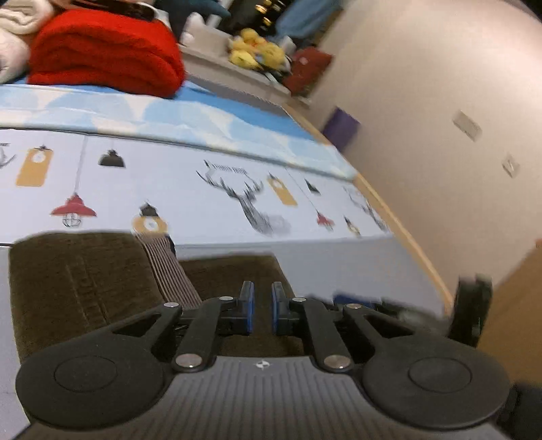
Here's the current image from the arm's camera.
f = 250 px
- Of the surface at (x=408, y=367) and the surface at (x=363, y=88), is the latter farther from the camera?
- Yes.
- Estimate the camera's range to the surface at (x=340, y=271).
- ~57.4 centimetres.
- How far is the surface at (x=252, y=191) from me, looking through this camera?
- ~62.0 centimetres.
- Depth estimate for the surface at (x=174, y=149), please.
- ~57.5 centimetres.
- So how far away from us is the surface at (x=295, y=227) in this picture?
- ~60.7 centimetres.
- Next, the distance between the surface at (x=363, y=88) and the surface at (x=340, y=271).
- ~144.2 centimetres.
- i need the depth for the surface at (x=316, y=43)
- ~167.0 centimetres.
